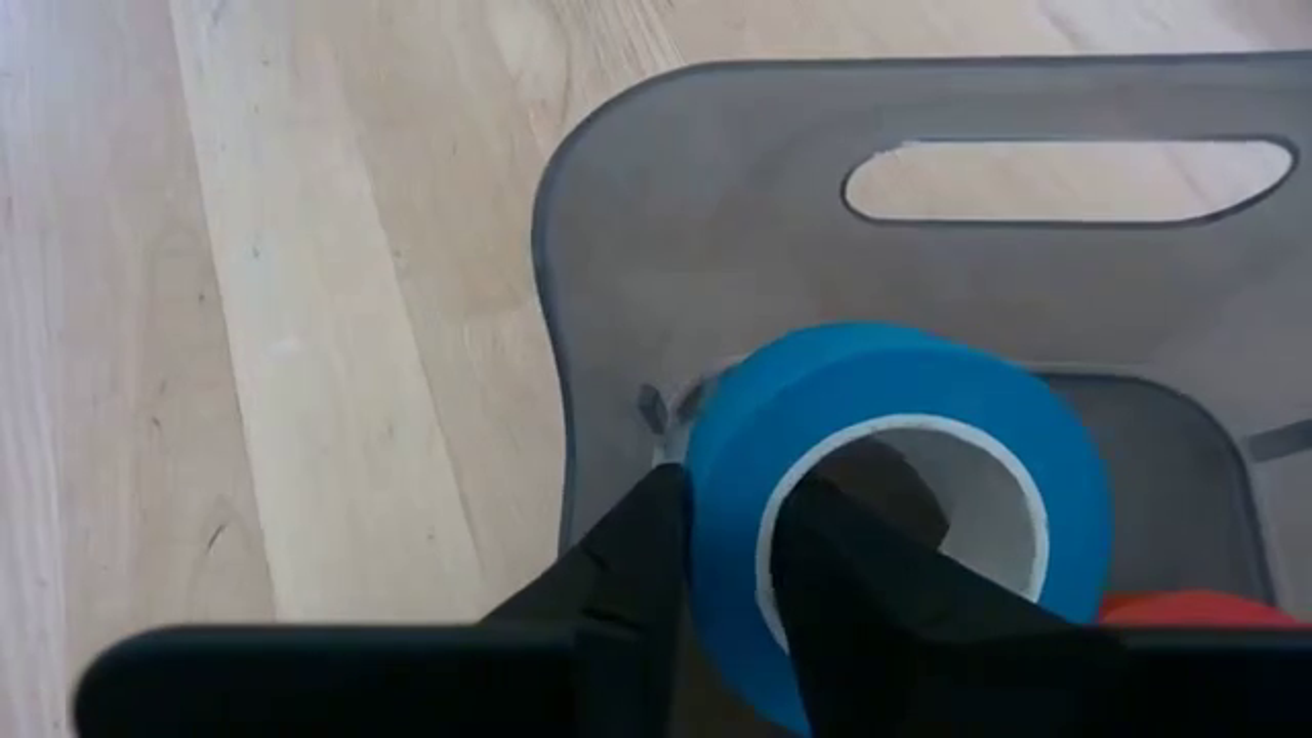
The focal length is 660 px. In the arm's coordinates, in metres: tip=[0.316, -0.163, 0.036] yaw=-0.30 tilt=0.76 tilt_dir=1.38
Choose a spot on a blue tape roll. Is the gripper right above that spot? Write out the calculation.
Blue tape roll: pixel (903, 411)
Where the gripper would land: (723, 484)
Error right in the picture: about 0.026 m
Error up in the picture: about 0.005 m
Picture right, in the arm's axes = (cos(yaw), sin(yaw)) = (cos(-0.30), sin(-0.30)) = (0.955, -0.296)
Picture up, in the arm's axes = (-sin(yaw), cos(yaw)) = (0.296, 0.955)
Move = error right * picture right + error up * picture up = 0.026 * (0.955, -0.296) + 0.005 * (0.296, 0.955) = (0.026, -0.003) m
New position = tip + move = (0.316, -0.163) + (0.026, -0.003) = (0.342, -0.166) m
Distance to move = sqrt(0.026^2 + (-0.003)^2) = 0.026 m
Lined up (within 0.02 m)? 0.026 >= 0.02, so no
